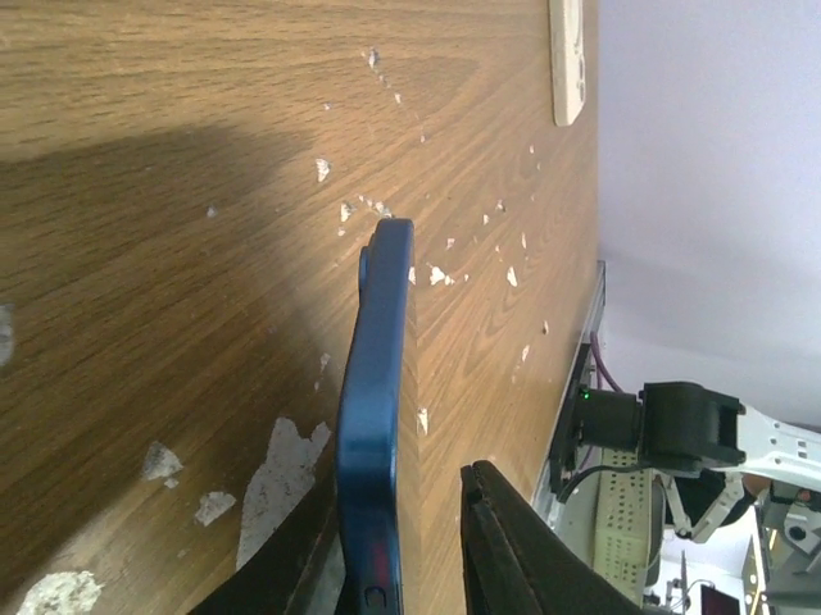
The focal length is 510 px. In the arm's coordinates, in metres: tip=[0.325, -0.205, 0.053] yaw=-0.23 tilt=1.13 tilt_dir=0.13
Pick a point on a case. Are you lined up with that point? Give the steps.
Case: pixel (379, 386)
Going straight down, the gripper lands at: (241, 453)
Gap right in the picture ≈ -0.023 m, ignoring height (the point only appears right of the landing spot because of the viewpoint)
Gap up in the picture ≈ 0.028 m
Picture right, in the arm's axes = (cos(yaw), sin(yaw)) = (cos(-0.23), sin(-0.23)) = (0.974, -0.228)
Picture up, in the arm's axes = (-sin(yaw), cos(yaw)) = (0.228, 0.974)
Move = gap right × picture right + gap up × picture up = -0.023 × (0.974, -0.228) + 0.028 × (0.228, 0.974) = (-0.016, 0.033) m
Goal = tip + move = (0.325, -0.205) + (-0.016, 0.033) = (0.309, -0.172) m
Distance to move = √((-0.016)² + 0.033²) = 0.037 m
Lined up (within 0.02 m)? 0.037 ≥ 0.02, so no
